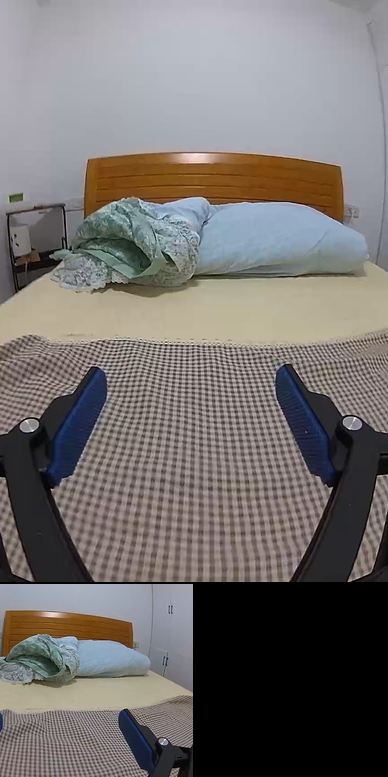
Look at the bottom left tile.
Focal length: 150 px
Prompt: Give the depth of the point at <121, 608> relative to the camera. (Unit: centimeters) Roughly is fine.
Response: Roughly 185 centimeters

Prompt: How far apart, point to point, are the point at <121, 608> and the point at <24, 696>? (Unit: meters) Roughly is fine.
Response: Roughly 1.77 meters

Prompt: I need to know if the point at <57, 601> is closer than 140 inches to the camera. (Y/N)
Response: Y

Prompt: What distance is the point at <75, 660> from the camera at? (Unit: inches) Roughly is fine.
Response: Roughly 36 inches

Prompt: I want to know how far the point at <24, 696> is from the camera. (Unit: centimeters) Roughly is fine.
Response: Roughly 67 centimeters

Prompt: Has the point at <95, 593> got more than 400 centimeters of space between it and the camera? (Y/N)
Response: N

